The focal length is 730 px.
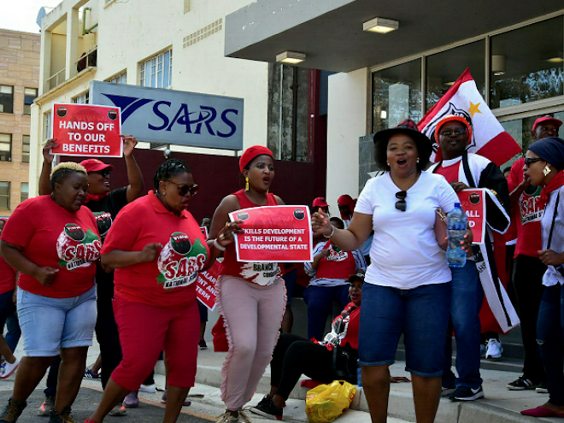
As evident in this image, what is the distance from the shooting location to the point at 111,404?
4.81 metres

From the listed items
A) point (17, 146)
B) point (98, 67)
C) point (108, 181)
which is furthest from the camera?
point (17, 146)

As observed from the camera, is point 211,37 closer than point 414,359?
No

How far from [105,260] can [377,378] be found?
1949 millimetres

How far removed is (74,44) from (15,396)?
26.2 metres

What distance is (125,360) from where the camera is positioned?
4.78 meters

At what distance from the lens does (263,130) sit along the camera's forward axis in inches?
652

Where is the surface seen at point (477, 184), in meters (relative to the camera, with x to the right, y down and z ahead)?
(1.47, -0.21, 5.47)

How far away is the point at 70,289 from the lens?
5.36 metres

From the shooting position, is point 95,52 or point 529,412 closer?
point 529,412

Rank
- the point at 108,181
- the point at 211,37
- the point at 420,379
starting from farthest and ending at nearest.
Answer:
the point at 211,37
the point at 108,181
the point at 420,379

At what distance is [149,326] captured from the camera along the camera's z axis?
4817 millimetres

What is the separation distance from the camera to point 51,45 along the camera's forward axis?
1290 inches

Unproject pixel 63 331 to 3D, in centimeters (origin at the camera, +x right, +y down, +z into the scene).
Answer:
(-163, 89, 542)

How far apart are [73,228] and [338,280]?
13.9 feet

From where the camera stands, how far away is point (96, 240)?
547 centimetres

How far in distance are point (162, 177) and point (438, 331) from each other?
2141 millimetres

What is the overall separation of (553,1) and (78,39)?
24.1m

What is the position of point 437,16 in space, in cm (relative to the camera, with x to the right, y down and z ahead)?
(205, -257, 960)

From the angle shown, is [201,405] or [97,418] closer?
[97,418]

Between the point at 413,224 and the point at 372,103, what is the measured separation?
8.43 m

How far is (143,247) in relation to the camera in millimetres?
4821

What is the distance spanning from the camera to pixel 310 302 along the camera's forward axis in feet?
29.0
